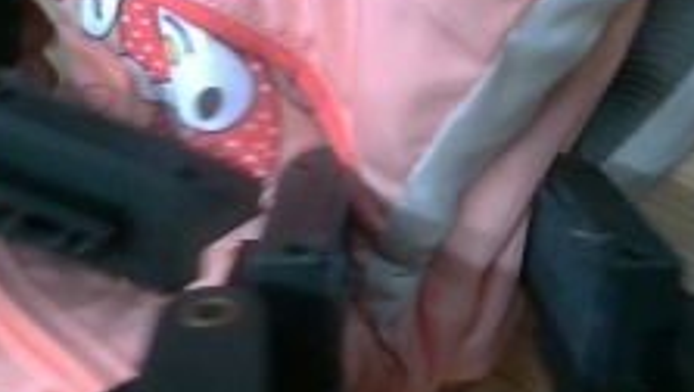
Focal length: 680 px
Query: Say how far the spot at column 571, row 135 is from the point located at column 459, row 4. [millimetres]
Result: 26 millimetres
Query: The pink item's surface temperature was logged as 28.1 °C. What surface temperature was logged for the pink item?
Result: 28.1 °C
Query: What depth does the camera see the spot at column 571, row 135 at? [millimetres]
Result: 89 millimetres
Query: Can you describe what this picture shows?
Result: A blurry close-up shows black gripper parts in front of pink fabric with grey strips and a red-and-white cartoon-style print.
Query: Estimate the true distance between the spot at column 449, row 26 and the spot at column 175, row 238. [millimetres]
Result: 40 millimetres
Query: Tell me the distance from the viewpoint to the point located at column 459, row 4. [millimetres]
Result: 75 millimetres
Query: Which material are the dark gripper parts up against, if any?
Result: It looks like pink fabric, though contact is unclear
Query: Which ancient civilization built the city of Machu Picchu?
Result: Machu Picchu was built by the Inca civilization.
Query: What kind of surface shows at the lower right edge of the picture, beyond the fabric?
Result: A light brown, wood-like surface
